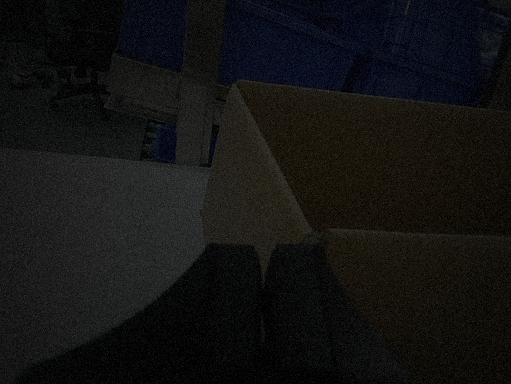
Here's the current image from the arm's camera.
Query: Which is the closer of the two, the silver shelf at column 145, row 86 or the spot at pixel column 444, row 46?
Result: the silver shelf at column 145, row 86
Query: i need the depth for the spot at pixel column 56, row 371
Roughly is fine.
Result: ~6 centimetres
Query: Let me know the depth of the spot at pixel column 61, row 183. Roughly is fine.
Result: ~66 centimetres
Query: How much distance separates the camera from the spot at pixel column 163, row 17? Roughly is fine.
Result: ~74 centimetres
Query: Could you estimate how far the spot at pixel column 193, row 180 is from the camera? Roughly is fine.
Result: ~74 centimetres
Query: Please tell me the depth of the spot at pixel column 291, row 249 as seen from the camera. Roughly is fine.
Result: ~10 centimetres
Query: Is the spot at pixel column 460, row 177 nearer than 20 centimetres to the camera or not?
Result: nope
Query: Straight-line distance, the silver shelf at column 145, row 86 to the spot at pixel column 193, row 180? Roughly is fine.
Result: ~19 centimetres
